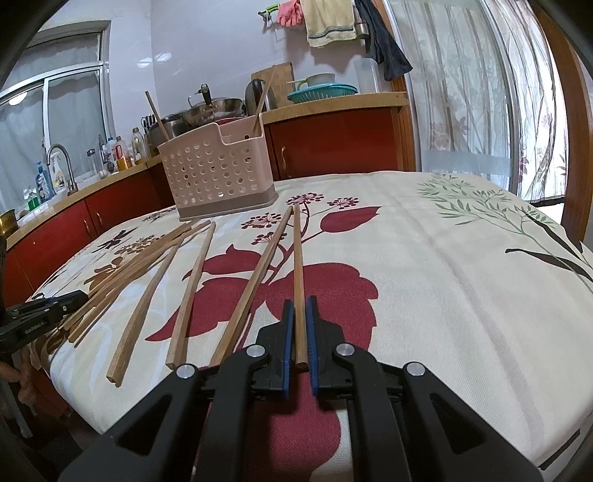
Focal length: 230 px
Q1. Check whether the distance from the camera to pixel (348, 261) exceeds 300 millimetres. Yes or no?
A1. no

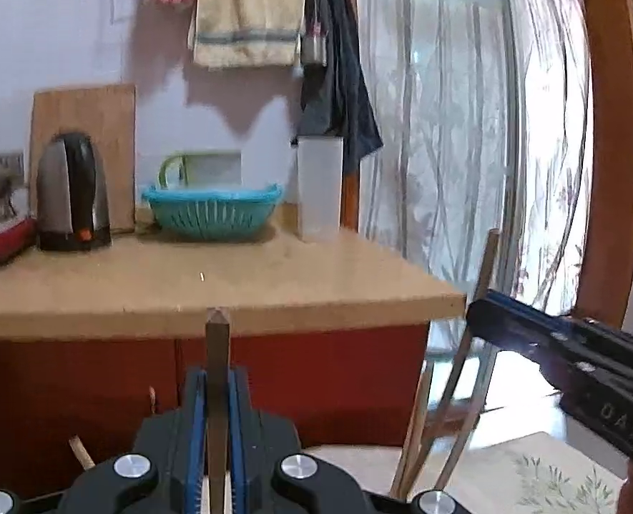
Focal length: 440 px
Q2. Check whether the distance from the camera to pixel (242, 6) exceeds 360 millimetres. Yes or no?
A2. yes

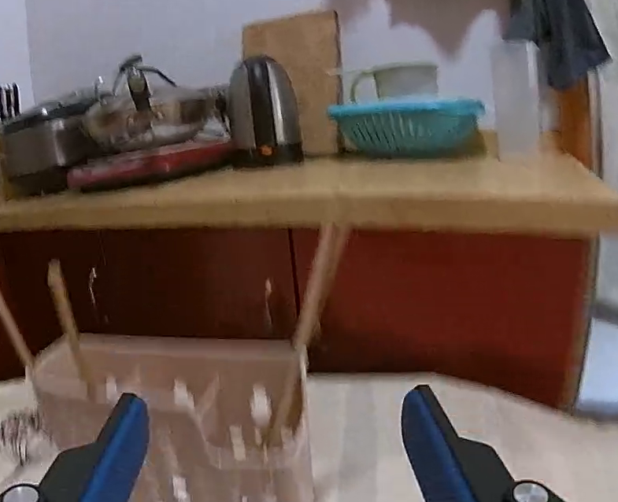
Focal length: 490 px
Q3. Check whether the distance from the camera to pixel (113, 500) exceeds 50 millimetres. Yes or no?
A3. yes

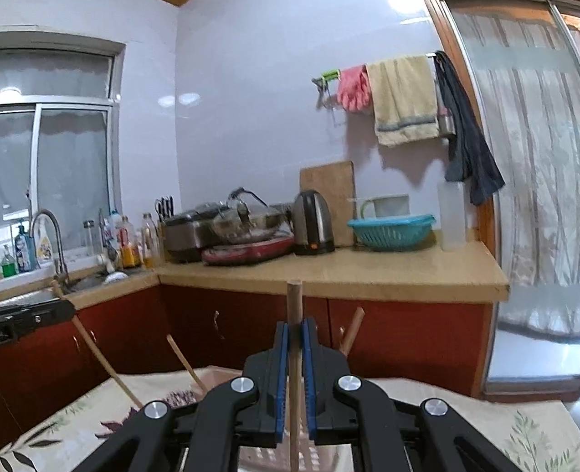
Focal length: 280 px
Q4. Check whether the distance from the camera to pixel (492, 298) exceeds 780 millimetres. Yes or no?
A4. no

